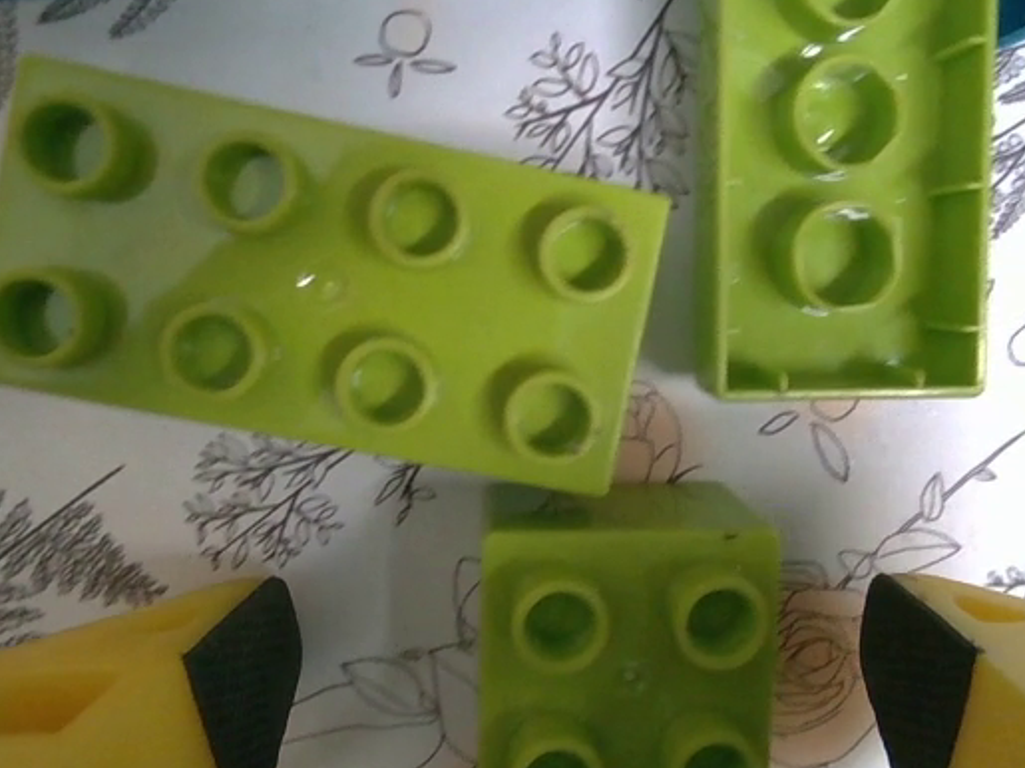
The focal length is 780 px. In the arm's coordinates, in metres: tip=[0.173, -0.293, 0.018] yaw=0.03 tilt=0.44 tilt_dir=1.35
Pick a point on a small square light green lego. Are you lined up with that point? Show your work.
Small square light green lego: at (631, 649)
Going straight down, the gripper lands at: (579, 613)
Gap right in the picture ~ 0.003 m
Gap up in the picture ~ 0.002 m
Picture right, in the arm's axes = (cos(yaw), sin(yaw)) = (cos(0.03), sin(0.03)) = (1.000, 0.030)
Picture up, in the arm's axes = (-sin(yaw), cos(yaw)) = (-0.030, 1.000)
Move = gap right * picture right + gap up * picture up = 0.003 * (1.000, 0.030) + 0.002 * (-0.030, 1.000) = (0.003, 0.002) m
New position = tip + move = (0.173, -0.293) + (0.003, 0.002) = (0.176, -0.291) m
Distance to move = sqrt(0.003**2 + 0.002**2) = 0.004 m
Lined up (within 0.02 m)? 0.004 < 0.02, so yes
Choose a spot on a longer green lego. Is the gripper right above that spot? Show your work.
Longer green lego: at (321, 277)
Going straight down, the gripper lands at: (579, 613)
Gap right in the picture ~ -0.026 m
Gap up in the picture ~ 0.041 m
Picture right, in the arm's axes = (cos(yaw), sin(yaw)) = (cos(0.03), sin(0.03)) = (1.000, 0.030)
Picture up, in the arm's axes = (-sin(yaw), cos(yaw)) = (-0.030, 1.000)
Move = gap right * picture right + gap up * picture up = -0.026 * (1.000, 0.030) + 0.041 * (-0.030, 1.000) = (-0.027, 0.040) m
New position = tip + move = (0.173, -0.293) + (-0.027, 0.040) = (0.146, -0.253) m
Distance to move = sqrt((-0.027)**2 + 0.040**2) = 0.048 m
Lined up (within 0.02 m)? 0.048 >= 0.02, so no
